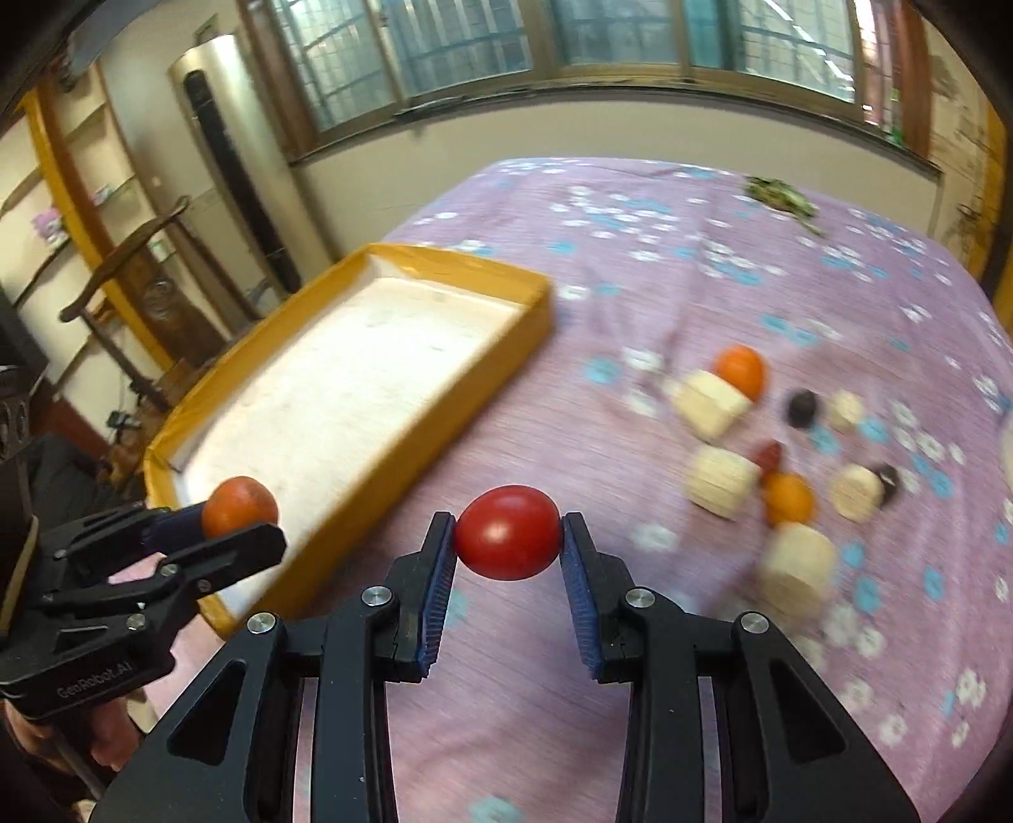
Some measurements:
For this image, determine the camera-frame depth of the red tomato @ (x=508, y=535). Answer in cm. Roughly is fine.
The red tomato @ (x=508, y=535) sits about 10 cm away.
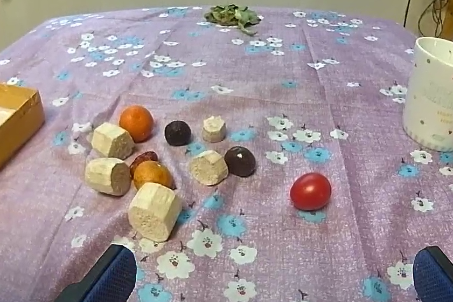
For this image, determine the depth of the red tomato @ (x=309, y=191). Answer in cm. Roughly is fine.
The red tomato @ (x=309, y=191) sits about 25 cm away.
